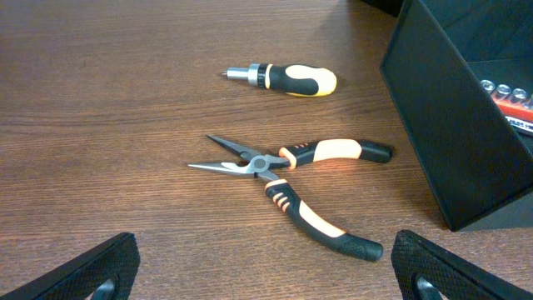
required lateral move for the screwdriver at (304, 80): Right.
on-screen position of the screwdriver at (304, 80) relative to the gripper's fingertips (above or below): Above.
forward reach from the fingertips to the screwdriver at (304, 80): 183 millimeters.
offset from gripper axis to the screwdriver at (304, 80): Right by 35 millimeters; up by 20 millimeters.
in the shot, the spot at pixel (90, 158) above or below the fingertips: Above.
